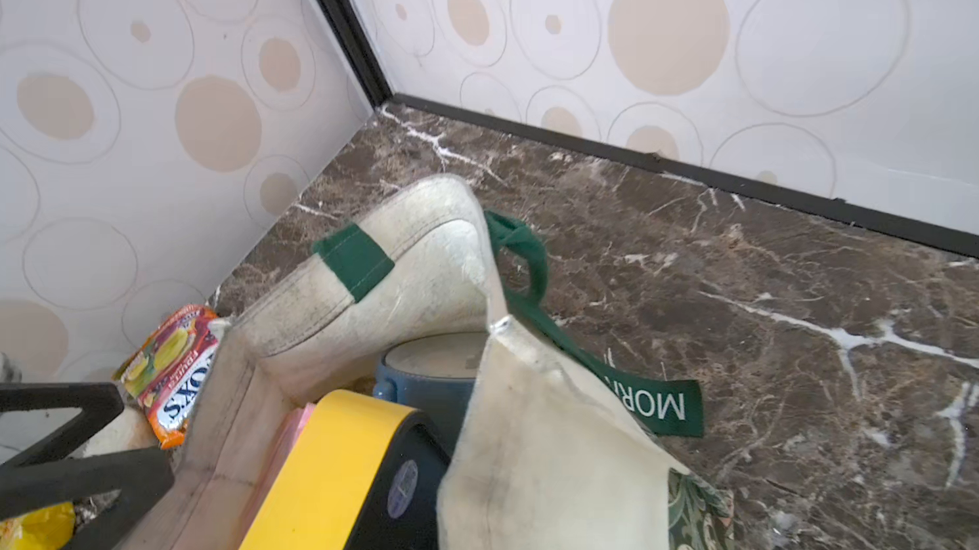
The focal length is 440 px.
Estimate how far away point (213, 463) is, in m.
0.196
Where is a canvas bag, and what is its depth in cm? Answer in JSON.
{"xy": [330, 318], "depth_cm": 23.0}
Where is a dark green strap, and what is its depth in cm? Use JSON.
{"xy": [356, 258], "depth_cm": 23.2}
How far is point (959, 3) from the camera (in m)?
0.263
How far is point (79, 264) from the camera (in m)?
0.507
